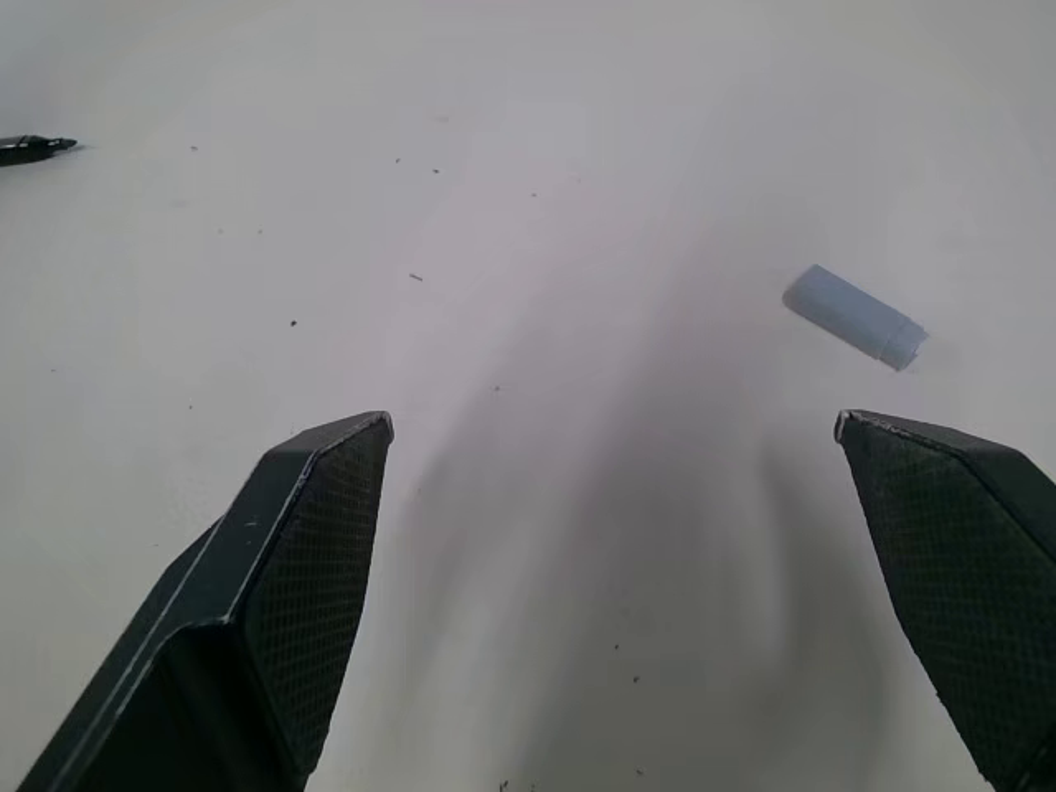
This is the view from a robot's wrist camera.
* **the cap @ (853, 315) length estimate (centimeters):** 3
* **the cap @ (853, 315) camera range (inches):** 6
